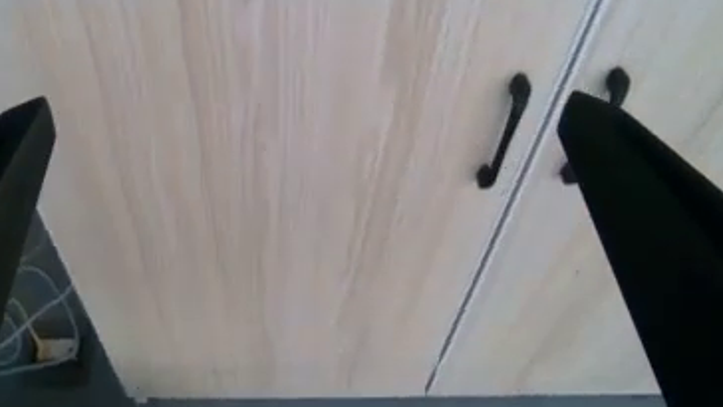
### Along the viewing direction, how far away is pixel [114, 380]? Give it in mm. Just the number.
1042

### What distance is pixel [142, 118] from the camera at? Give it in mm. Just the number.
509

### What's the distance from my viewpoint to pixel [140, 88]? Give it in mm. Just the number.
481

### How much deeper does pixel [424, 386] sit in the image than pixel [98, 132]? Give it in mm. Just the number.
572

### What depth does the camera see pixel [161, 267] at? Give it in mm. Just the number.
714

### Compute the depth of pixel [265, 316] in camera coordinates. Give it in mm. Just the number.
840

